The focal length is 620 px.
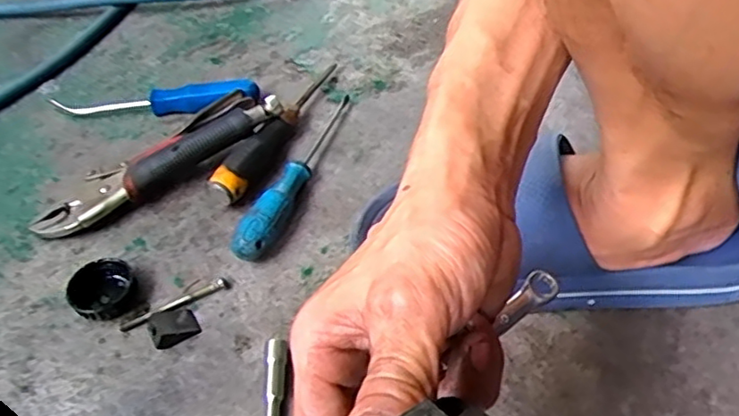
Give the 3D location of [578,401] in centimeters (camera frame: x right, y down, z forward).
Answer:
(12.8, 11.8, 38.1)

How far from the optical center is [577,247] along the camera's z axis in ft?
1.29

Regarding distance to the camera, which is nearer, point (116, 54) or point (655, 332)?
point (655, 332)

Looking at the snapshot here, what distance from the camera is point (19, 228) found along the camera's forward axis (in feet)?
1.62

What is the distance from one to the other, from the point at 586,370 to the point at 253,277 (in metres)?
0.24

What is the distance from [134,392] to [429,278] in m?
0.27

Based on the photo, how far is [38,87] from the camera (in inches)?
24.17

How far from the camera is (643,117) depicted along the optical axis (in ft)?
0.99

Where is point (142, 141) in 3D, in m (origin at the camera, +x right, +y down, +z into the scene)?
(-0.204, -0.060, 0.561)

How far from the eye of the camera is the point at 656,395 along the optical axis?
0.38 m

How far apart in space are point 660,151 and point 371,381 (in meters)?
0.21

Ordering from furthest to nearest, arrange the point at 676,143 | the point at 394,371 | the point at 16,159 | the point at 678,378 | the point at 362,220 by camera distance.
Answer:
the point at 16,159
the point at 362,220
the point at 678,378
the point at 676,143
the point at 394,371

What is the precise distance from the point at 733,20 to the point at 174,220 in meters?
0.41

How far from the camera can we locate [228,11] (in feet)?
2.32

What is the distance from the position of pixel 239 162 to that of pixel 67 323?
170 millimetres

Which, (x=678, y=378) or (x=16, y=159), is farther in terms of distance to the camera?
(x=16, y=159)

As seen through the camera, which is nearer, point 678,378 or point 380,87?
point 678,378

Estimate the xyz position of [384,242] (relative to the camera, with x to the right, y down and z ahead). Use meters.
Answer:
(0.006, 0.013, 0.235)

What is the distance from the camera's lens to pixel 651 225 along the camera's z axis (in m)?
0.36

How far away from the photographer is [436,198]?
0.24 m

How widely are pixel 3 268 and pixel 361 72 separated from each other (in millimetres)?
356

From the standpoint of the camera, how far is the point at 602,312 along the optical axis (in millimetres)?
420

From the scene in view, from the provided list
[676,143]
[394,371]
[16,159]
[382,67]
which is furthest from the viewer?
[382,67]
